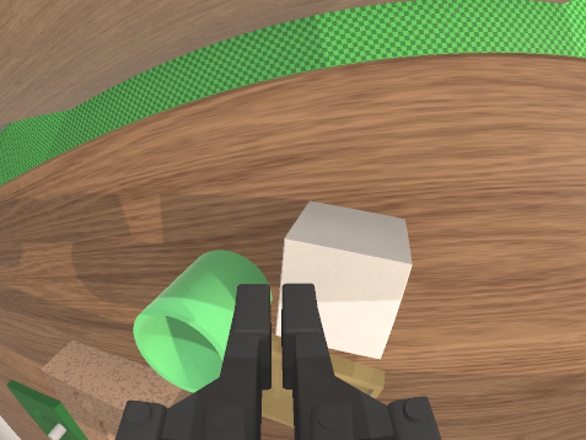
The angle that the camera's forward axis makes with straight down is 25°.
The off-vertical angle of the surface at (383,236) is 0°.
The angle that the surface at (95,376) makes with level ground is 90°.
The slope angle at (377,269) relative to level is 0°.
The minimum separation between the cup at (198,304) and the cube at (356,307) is 1.6cm.
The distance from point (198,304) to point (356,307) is 5.9cm.
